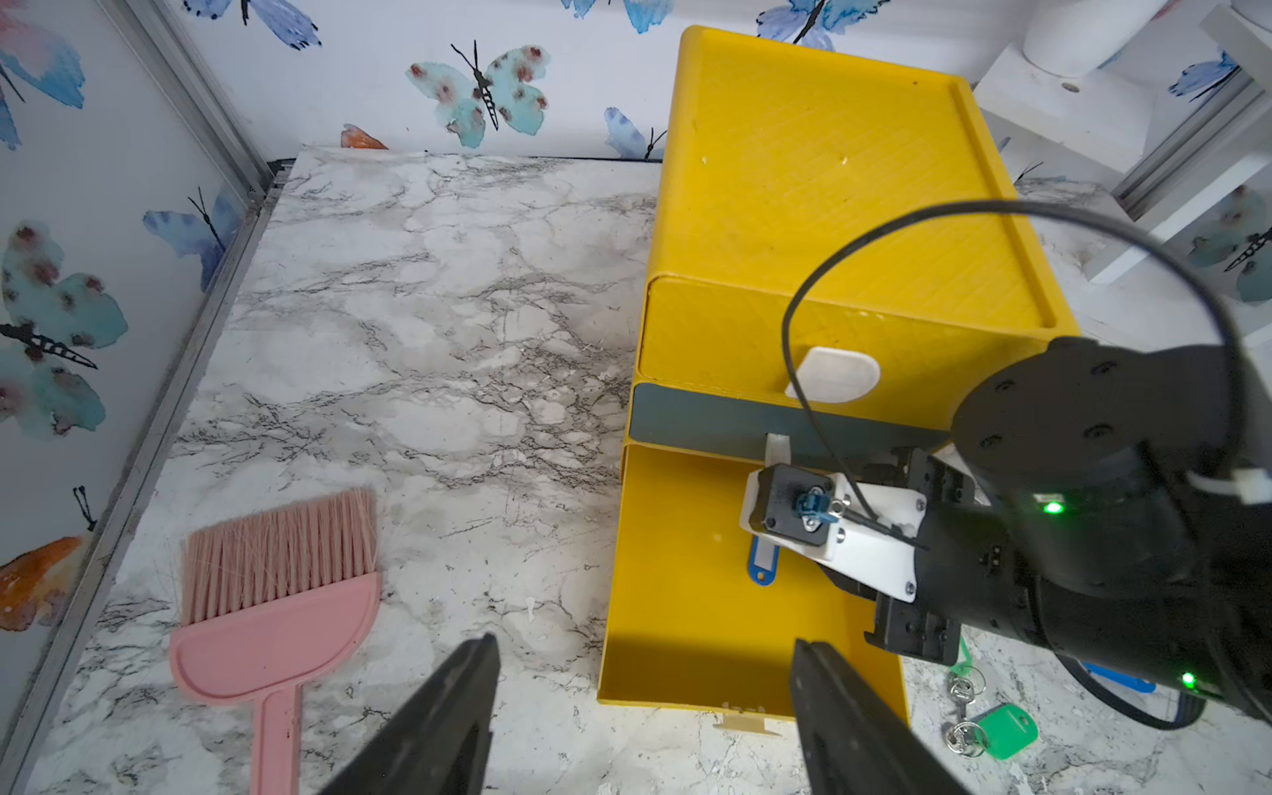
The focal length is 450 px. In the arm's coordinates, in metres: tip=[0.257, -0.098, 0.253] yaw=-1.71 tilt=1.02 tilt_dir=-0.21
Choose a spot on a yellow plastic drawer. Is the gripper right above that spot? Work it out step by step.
Yellow plastic drawer: at (699, 633)
Where the gripper would land: (601, 683)
Error right in the image ≈ 0.069 m
Error up in the image ≈ 0.029 m
Image right, in the arm's axes = (cos(yaw), sin(yaw)) = (cos(-1.71), sin(-1.71)) = (-0.139, -0.990)
Image up, in the arm's axes = (-sin(yaw), cos(yaw)) = (0.990, -0.139)
Move = error right * image right + error up * image up = 0.069 * (-0.139, -0.990) + 0.029 * (0.990, -0.139) = (0.019, -0.072) m
Target = tip + move = (0.257, -0.098) + (0.019, -0.072) = (0.276, -0.170) m
Length of the move = sqrt(0.019^2 + (-0.072)^2) = 0.074 m
Lined up (within 0.02 m)? 0.074 >= 0.02, so no
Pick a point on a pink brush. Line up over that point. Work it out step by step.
Pink brush: at (280, 603)
Where the gripper would land: (601, 683)
Error right in the image ≈ -0.217 m
Error up in the image ≈ 0.044 m
Image right, in the arm's axes = (cos(yaw), sin(yaw)) = (cos(-1.71), sin(-1.71)) = (-0.139, -0.990)
Image up, in the arm's axes = (-sin(yaw), cos(yaw)) = (0.990, -0.139)
Move = error right * image right + error up * image up = -0.217 * (-0.139, -0.990) + 0.044 * (0.990, -0.139) = (0.074, 0.209) m
Target = tip + move = (0.257, -0.098) + (0.074, 0.209) = (0.331, 0.111) m
Length of the move = sqrt(0.074^2 + 0.209^2) = 0.222 m
Lined up already (within 0.02 m)? 0.222 >= 0.02, so no
